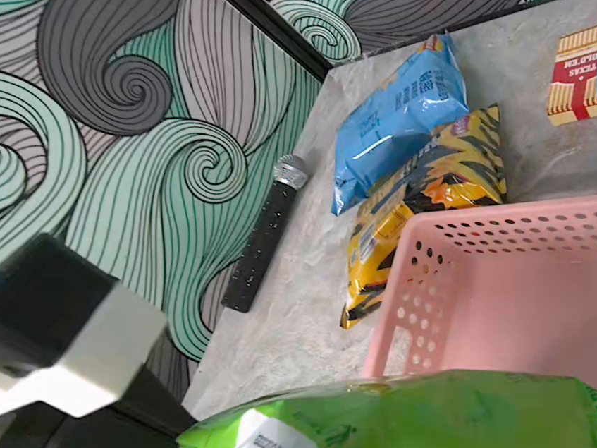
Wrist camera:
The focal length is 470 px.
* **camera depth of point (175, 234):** 83.0 centimeters.
